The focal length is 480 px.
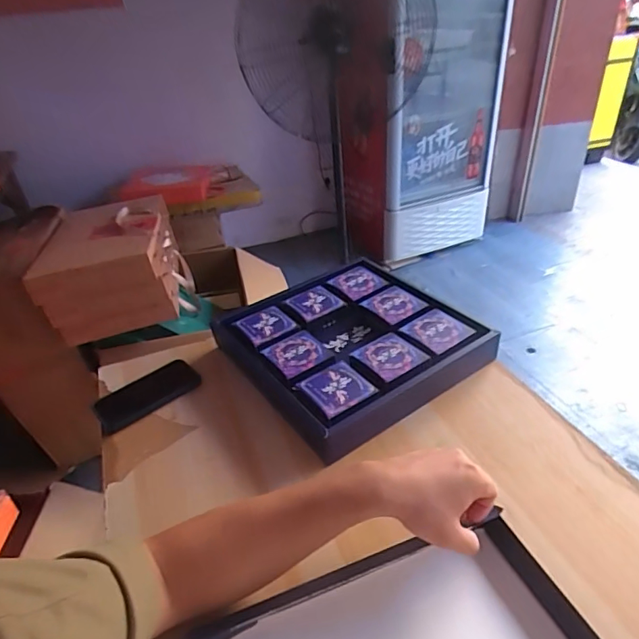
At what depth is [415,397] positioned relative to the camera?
693mm

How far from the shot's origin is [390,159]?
2.366 metres

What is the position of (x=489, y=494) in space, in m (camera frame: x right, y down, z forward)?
(0.172, 0.178, 0.490)

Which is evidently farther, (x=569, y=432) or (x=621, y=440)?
(x=621, y=440)

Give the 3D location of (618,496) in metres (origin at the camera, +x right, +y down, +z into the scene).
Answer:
(0.354, 0.209, 0.573)

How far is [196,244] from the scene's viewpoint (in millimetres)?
2310

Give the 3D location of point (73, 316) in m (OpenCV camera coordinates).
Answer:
(-0.644, -0.008, 1.267)

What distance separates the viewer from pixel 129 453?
682 millimetres

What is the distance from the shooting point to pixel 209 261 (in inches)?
70.91

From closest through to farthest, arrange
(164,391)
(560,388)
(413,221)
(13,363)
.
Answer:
1. (164,391)
2. (13,363)
3. (560,388)
4. (413,221)

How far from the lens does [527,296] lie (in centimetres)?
246.7

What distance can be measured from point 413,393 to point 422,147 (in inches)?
82.68

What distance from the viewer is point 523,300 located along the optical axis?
7.995 ft

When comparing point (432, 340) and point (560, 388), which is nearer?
point (432, 340)

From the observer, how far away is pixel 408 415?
2.286ft

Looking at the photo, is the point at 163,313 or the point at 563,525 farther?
the point at 163,313

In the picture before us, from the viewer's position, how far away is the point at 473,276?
262.3 centimetres

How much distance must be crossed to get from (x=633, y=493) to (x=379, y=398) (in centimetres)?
32.0

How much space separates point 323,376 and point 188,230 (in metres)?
1.726

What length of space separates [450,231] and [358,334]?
7.083 feet

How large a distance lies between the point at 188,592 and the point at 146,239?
41.08 inches

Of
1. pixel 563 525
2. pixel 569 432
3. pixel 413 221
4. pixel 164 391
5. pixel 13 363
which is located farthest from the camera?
pixel 413 221

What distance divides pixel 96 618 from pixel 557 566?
0.449 m
